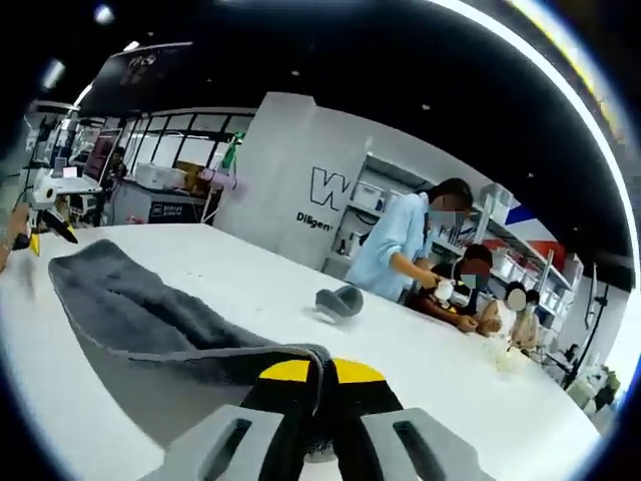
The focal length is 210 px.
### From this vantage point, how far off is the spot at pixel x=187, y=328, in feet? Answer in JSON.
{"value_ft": 0.9}

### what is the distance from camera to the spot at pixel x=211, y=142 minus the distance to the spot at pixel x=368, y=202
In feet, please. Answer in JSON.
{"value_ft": 3.1}

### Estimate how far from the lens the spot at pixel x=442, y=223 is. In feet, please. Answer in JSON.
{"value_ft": 3.3}

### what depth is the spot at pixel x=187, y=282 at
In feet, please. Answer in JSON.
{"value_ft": 1.5}

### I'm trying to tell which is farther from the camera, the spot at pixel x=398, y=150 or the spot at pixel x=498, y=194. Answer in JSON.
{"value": "spot at pixel x=398, y=150"}

